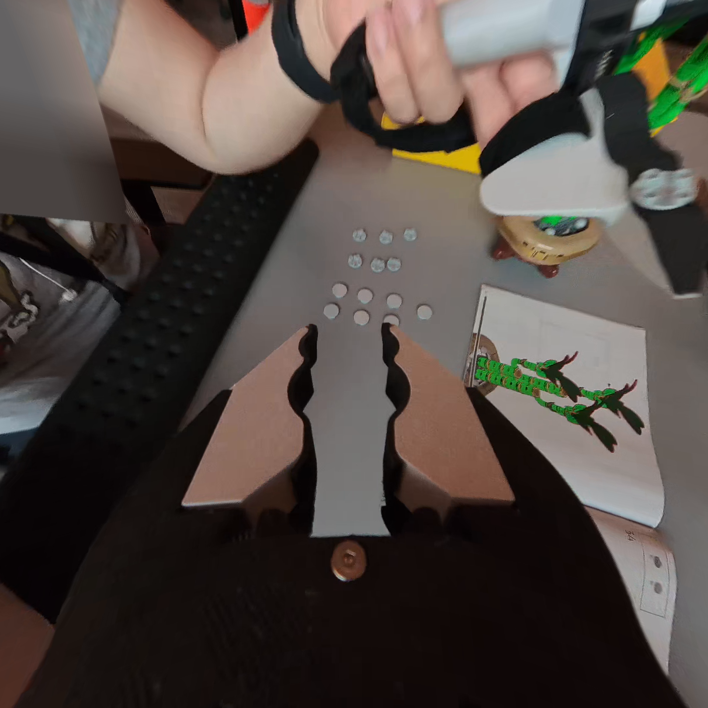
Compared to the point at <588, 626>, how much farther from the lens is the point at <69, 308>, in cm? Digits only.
25.1
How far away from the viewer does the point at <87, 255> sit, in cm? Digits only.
30.5
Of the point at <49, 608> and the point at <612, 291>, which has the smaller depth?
point at <49, 608>
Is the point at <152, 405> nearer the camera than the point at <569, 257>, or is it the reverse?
point at <152, 405>
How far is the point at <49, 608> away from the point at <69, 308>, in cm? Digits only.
25.1
